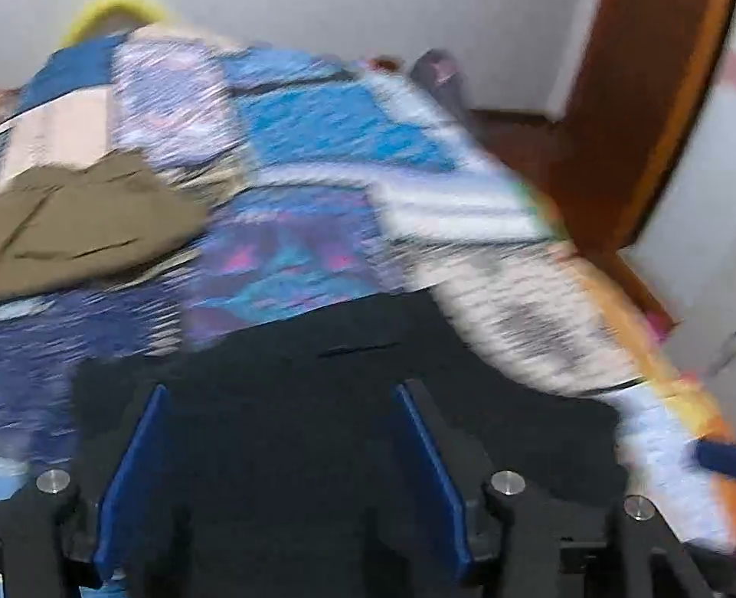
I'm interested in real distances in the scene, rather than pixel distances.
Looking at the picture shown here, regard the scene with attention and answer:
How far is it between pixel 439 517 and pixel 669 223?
5.174 feet

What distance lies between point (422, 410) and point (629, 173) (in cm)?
223.6

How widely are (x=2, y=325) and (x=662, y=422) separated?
1.989 ft

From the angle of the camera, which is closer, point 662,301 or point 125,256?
point 125,256

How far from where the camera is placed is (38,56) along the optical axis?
1.094 meters

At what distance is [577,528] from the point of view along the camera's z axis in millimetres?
72

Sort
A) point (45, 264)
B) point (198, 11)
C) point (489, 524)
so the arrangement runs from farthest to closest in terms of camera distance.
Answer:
point (198, 11) > point (45, 264) > point (489, 524)

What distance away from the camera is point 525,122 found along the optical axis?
2287mm

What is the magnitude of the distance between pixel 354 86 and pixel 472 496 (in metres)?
0.709

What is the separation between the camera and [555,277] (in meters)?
0.513

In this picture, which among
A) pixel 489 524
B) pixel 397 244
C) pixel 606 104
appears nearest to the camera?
pixel 489 524

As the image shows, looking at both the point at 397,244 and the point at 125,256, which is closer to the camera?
the point at 125,256

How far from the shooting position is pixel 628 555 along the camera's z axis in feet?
0.200

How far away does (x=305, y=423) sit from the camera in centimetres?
20.8

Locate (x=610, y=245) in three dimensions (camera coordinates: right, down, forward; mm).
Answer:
(867, -172, 1502)

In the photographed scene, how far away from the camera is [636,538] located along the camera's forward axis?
64 millimetres

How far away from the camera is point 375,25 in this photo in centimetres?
159.2

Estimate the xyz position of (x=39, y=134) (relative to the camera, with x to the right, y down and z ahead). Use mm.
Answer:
(-441, -226, 501)

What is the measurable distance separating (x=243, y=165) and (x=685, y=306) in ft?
4.737

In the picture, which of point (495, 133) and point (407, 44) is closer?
point (407, 44)

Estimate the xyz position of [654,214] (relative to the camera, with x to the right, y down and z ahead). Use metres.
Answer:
(0.963, -0.257, 1.335)

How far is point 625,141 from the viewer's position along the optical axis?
6.142ft

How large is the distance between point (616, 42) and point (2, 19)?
2.489 metres
